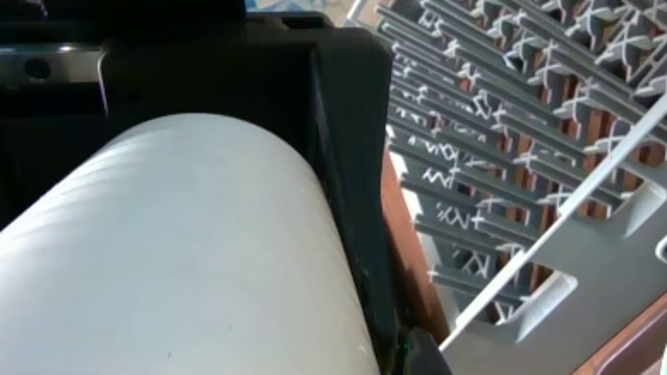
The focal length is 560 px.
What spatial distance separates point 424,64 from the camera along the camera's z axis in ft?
1.89

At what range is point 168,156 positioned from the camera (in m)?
0.10

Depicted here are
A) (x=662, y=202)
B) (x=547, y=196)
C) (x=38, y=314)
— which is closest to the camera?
(x=38, y=314)

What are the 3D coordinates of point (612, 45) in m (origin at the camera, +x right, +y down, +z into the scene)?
(0.205, -0.104, 0.389)

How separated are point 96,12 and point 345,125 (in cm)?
6.6

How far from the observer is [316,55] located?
0.453 feet

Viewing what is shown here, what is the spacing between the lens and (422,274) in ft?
1.69

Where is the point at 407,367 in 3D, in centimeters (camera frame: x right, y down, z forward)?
(1.1, 2.6, 7.9)

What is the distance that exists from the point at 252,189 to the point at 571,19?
1.410 feet

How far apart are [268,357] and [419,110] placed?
520mm

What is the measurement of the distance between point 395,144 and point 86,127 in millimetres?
386

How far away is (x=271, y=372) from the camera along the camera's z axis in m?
0.06

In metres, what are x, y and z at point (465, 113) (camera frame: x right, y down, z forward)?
(0.119, -0.066, 0.492)

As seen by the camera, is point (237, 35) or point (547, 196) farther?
point (547, 196)

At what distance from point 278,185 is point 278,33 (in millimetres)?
52

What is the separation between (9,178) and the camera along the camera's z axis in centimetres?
14.1

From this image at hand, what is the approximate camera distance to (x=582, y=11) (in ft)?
1.43

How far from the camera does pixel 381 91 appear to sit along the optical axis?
0.454ft

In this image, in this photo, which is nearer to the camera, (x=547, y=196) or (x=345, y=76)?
(x=345, y=76)

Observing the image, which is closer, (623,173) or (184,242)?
(184,242)

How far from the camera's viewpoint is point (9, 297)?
68mm

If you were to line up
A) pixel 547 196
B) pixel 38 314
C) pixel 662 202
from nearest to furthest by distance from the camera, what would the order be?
pixel 38 314
pixel 662 202
pixel 547 196
